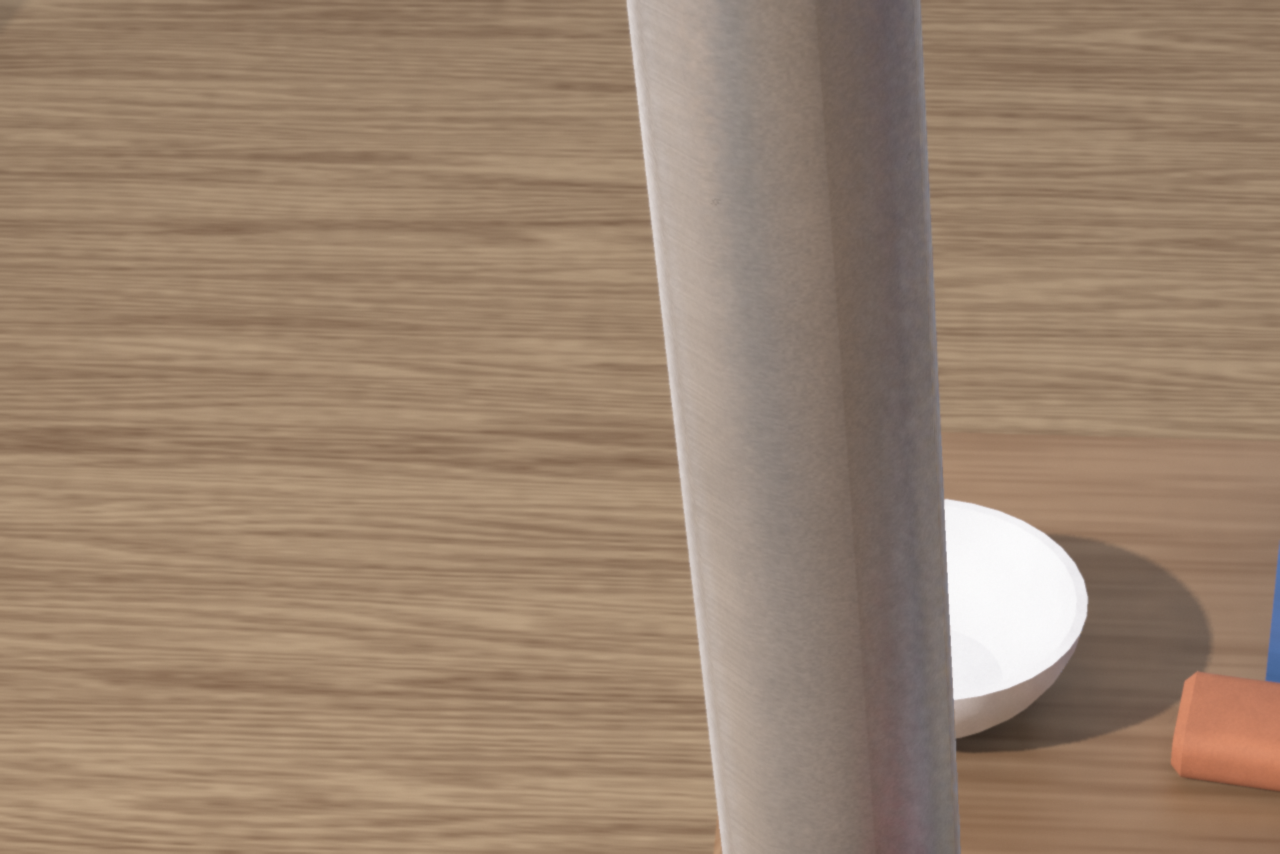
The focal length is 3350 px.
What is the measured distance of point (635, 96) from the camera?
2631mm

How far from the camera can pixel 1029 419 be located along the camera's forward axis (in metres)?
2.249

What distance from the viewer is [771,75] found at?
0.499m

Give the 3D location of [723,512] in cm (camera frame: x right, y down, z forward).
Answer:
(1.4, 1.4, 56.1)

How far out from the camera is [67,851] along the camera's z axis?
1916mm

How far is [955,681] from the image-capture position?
0.931 m

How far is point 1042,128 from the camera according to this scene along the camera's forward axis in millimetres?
2573

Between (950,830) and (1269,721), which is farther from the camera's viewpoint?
(1269,721)

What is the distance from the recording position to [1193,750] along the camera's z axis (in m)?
0.891

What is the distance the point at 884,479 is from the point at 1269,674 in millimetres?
392

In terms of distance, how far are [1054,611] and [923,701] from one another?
0.345 metres

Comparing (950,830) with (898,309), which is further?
(950,830)

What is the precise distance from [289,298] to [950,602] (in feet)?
4.895

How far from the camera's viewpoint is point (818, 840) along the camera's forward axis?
0.602 meters

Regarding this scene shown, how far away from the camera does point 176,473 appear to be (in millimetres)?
2223

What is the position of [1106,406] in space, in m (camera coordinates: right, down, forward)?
(0.315, -0.014, 2.259)

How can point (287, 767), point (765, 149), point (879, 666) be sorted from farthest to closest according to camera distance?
point (287, 767)
point (879, 666)
point (765, 149)

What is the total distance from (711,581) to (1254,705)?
362mm

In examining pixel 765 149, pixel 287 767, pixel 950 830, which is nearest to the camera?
pixel 765 149

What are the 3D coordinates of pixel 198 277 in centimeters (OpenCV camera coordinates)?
(-32.0, -10.8, 242.6)

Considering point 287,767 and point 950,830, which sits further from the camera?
point 287,767

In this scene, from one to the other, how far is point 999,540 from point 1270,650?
0.273 feet

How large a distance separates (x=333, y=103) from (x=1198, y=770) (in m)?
1.818
